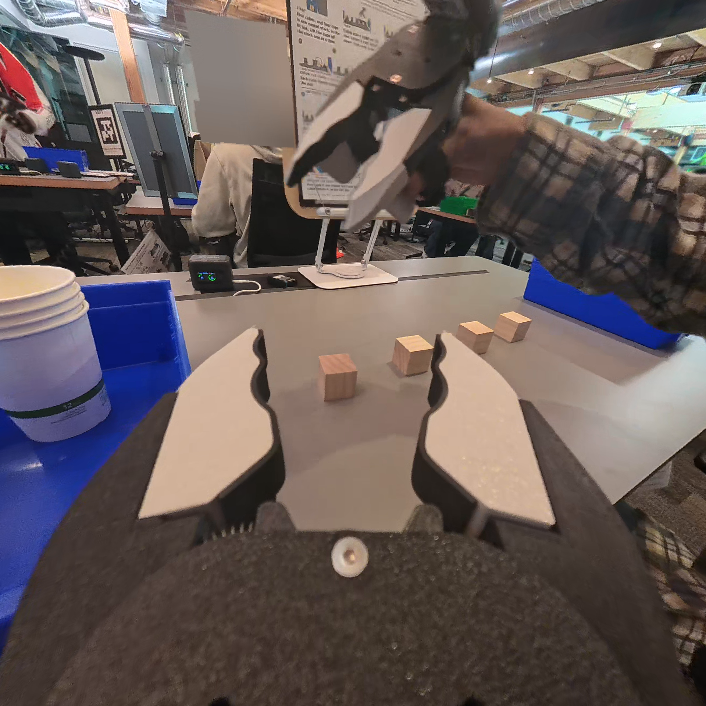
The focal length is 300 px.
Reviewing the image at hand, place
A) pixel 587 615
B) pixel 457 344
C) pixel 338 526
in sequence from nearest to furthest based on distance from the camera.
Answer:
1. pixel 587 615
2. pixel 457 344
3. pixel 338 526

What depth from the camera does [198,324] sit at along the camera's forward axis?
476mm

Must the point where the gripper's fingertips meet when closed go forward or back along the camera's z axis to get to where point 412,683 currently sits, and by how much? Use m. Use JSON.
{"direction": "back", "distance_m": 0.106}

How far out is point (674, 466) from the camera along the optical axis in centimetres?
128.2

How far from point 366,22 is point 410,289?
1.607 ft

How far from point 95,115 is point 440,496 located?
10.614ft

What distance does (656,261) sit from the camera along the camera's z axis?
26.0cm

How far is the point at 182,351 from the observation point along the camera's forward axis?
22.9 cm

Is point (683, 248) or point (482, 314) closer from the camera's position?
point (683, 248)

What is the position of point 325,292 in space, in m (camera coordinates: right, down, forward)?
(-0.060, -0.131, 0.644)

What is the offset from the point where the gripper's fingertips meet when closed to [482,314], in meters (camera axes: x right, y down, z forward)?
(0.271, -0.071, 0.475)

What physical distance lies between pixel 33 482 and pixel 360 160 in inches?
15.09

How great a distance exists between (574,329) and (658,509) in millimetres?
1057

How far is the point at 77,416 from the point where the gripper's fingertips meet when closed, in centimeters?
28.2

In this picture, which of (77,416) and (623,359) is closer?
(77,416)

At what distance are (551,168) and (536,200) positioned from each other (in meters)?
0.025

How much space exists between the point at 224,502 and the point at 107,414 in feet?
1.053

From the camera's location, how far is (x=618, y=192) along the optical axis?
245mm

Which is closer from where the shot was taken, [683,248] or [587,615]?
[587,615]

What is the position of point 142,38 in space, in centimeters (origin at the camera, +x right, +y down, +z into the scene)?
(-330.7, -493.3, 464.5)

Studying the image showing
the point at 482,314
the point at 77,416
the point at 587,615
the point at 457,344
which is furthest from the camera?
the point at 482,314

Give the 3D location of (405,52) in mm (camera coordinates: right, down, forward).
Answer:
(37, -214, 211)

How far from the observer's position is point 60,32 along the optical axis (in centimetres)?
422.9

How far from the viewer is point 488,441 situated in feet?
0.245

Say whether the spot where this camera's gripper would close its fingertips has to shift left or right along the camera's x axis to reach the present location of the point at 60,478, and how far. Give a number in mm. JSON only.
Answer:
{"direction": "left", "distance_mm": 233}

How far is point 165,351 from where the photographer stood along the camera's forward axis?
0.380 m

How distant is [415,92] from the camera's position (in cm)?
20.3
